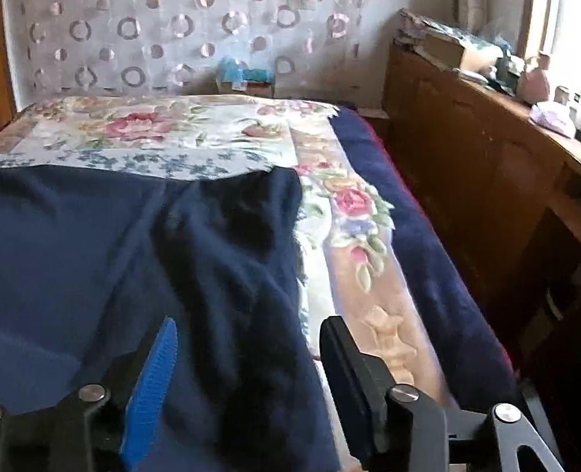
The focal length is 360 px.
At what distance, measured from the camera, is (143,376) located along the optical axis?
0.079m

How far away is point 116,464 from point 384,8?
7.628ft

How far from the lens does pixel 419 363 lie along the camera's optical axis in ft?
1.760

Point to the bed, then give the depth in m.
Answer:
(373, 325), 0.601 m

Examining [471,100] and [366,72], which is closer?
[471,100]

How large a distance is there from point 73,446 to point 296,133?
4.412 ft

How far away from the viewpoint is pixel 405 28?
6.030ft

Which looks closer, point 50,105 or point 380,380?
point 380,380

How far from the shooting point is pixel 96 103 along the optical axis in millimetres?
1416

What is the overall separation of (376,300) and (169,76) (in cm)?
190.2

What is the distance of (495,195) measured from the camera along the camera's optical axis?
1.275 metres

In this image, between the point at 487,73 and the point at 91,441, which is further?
the point at 487,73

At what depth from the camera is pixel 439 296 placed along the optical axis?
63.4cm

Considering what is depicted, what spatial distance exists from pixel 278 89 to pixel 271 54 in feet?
0.718

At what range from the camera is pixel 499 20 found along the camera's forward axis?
1.488 metres

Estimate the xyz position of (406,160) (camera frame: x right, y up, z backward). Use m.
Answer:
(0.626, 0.398, -1.925)

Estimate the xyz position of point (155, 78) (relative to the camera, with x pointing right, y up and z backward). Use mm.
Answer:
(-777, 933, -1985)

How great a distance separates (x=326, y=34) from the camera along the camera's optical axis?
1.928 metres
